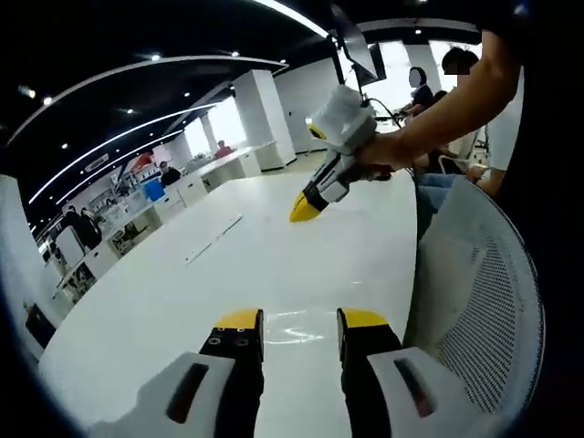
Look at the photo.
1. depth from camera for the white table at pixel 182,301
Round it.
38 centimetres.
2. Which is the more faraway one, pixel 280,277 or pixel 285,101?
Pixel 285,101.
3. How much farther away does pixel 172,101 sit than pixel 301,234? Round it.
309 centimetres.
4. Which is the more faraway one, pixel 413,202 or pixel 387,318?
Pixel 413,202.
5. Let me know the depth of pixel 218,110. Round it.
523 centimetres.
